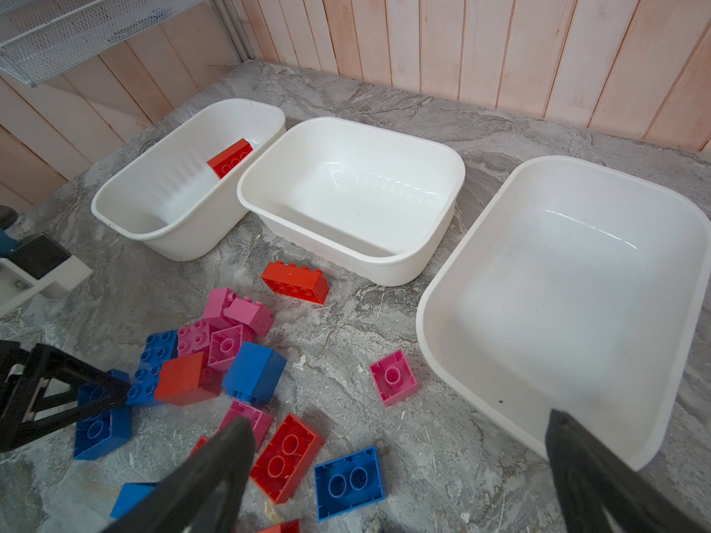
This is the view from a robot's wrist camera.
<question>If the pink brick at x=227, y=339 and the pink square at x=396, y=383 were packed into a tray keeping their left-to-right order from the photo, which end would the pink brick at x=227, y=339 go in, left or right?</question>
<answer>Left</answer>
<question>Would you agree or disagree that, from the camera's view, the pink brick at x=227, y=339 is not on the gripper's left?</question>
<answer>Disagree</answer>
